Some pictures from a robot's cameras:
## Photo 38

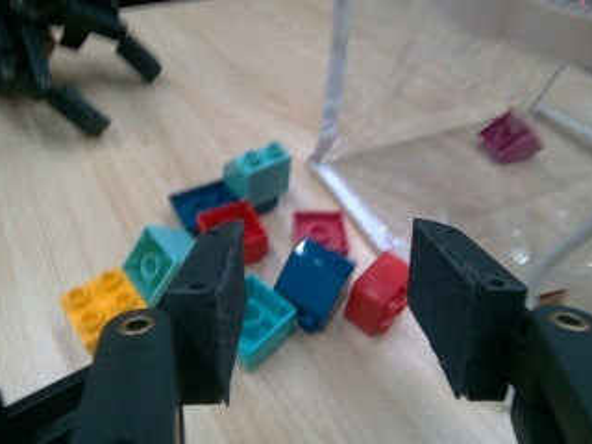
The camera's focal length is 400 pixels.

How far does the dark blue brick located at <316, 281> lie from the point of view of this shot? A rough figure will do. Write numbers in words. Eight inches
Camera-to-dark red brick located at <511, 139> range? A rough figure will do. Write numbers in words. Thirteen inches
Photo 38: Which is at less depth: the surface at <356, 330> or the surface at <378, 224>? The surface at <356, 330>
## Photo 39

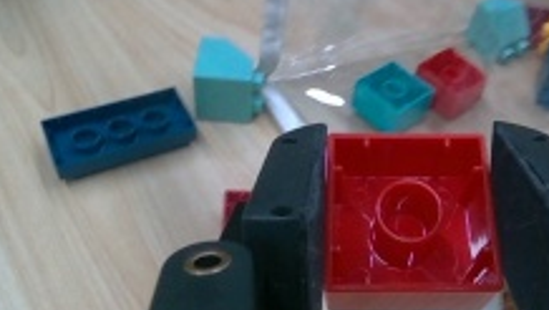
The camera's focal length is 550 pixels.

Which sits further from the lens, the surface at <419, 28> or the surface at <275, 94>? The surface at <419, 28>
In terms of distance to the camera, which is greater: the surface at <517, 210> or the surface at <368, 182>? The surface at <368, 182>
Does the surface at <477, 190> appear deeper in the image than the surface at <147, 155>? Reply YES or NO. NO
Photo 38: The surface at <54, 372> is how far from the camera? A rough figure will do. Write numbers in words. Seven inches
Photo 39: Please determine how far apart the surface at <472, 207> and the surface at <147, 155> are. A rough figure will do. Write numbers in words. Eight inches
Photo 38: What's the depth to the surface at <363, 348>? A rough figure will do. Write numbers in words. Eight inches
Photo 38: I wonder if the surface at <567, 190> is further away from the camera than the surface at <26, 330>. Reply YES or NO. YES
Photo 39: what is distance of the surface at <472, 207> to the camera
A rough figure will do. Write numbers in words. Four inches
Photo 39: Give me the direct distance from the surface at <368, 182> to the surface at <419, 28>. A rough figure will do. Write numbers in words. Eleven inches
